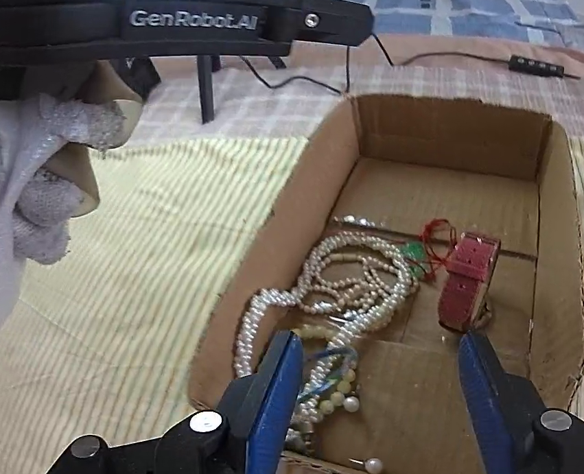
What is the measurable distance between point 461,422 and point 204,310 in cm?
18.2

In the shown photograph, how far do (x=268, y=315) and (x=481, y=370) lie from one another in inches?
6.84

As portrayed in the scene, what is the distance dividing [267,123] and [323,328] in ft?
0.836

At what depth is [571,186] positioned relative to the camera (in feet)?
0.691

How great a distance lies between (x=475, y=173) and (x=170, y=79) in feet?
1.520

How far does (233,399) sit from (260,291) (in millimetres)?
154

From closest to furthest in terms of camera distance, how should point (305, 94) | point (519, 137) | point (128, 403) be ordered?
point (128, 403)
point (519, 137)
point (305, 94)

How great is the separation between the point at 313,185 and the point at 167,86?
377mm

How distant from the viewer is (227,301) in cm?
22.1

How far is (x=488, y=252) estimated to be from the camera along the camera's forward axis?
7.90 inches

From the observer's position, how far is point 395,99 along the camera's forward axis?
30.8 centimetres

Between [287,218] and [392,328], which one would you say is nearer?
[392,328]

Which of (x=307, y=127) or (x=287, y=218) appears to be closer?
(x=287, y=218)

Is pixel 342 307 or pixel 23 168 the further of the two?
pixel 342 307

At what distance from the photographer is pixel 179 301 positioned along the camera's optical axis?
0.986ft

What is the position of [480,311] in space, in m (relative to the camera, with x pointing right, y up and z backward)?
(0.104, -0.043, -0.217)

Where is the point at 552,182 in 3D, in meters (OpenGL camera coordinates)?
(0.177, 0.039, -0.250)

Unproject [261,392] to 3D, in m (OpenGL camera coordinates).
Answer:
(-0.008, -0.034, -0.089)

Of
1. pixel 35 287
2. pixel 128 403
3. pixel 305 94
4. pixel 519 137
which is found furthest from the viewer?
pixel 305 94

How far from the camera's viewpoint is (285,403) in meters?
0.095

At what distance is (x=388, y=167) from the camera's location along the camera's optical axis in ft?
1.105

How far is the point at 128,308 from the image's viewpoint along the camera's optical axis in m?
0.308

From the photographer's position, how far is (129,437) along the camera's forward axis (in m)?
0.240
